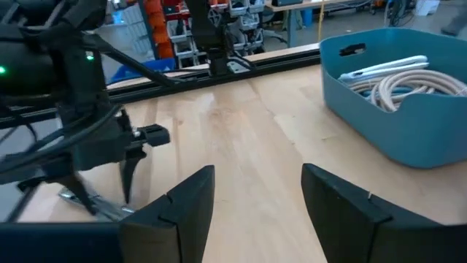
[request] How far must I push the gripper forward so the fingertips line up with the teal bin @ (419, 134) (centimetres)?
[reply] 16.8 cm.
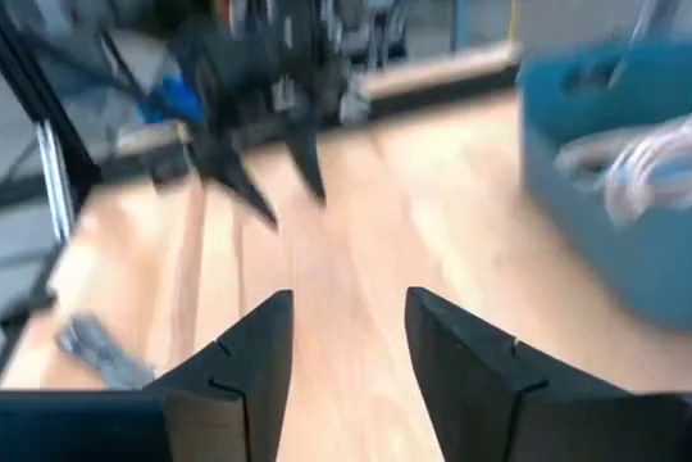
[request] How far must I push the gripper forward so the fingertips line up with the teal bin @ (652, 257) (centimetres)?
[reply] 15.3 cm.
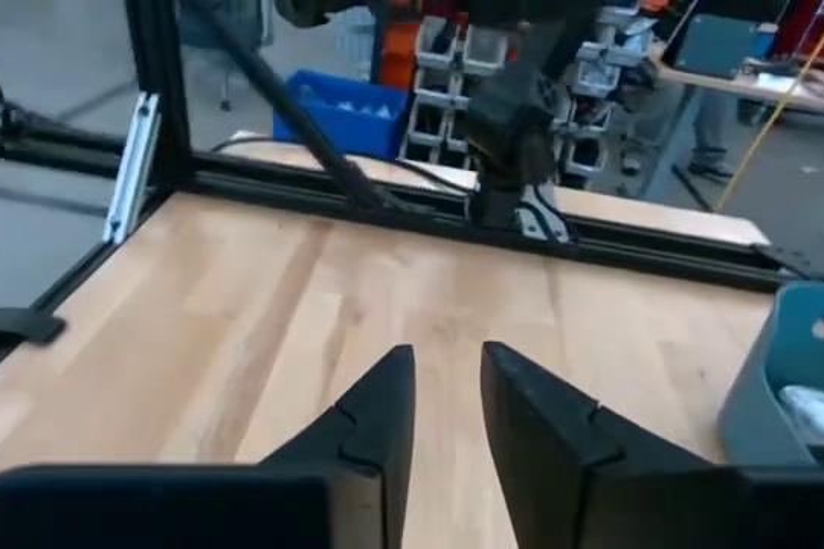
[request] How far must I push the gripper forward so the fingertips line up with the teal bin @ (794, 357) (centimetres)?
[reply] 22.5 cm.
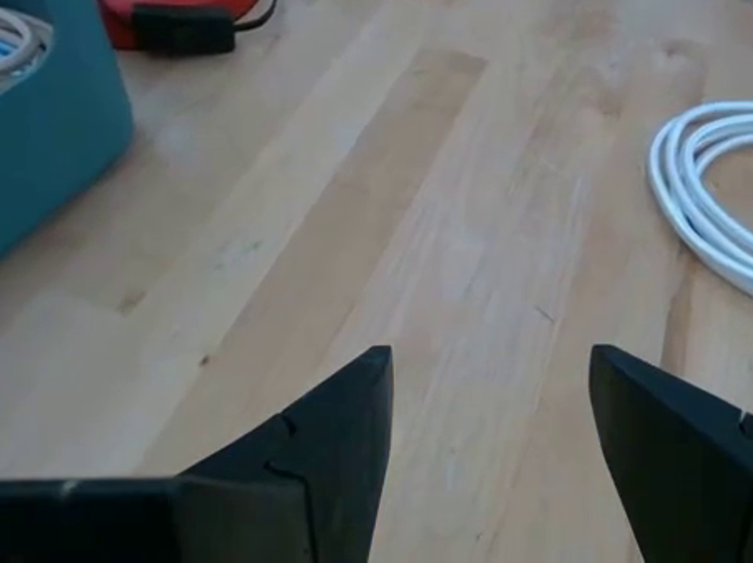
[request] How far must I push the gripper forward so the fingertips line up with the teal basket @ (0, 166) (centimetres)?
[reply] 13.9 cm.
